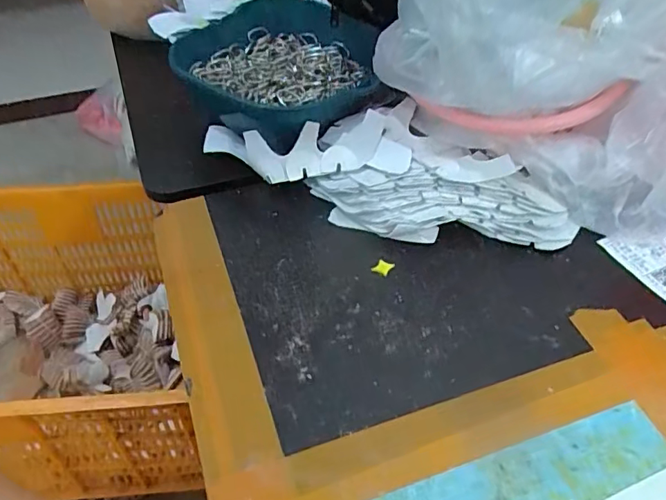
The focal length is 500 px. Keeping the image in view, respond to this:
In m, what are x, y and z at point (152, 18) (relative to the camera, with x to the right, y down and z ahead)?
(-0.212, -0.272, 0.576)

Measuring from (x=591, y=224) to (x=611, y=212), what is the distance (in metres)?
0.019

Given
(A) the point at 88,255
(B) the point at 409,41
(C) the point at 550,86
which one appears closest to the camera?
(C) the point at 550,86

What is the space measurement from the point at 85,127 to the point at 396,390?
5.440 feet

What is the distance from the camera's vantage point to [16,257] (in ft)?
2.934

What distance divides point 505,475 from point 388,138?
0.314m

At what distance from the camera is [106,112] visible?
1611 mm

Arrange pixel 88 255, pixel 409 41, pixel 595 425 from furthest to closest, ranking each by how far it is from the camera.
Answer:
pixel 88 255 > pixel 409 41 > pixel 595 425

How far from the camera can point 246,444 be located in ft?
1.116

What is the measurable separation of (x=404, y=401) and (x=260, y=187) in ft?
0.848

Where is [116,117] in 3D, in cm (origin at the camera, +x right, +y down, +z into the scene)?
(-71.2, -43.6, 161.7)

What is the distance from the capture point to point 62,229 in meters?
0.869

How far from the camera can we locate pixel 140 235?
88.5cm

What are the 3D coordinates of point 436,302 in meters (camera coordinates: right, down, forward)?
(0.085, 0.044, 0.423)

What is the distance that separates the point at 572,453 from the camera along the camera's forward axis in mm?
342

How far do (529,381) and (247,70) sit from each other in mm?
415

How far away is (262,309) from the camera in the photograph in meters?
0.414

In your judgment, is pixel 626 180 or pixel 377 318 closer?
pixel 377 318

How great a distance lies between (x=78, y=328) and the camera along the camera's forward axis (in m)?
0.919

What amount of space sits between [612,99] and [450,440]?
1.123 feet

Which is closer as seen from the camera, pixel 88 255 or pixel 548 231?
pixel 548 231

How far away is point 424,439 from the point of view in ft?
1.132

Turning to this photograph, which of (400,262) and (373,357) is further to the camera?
(400,262)
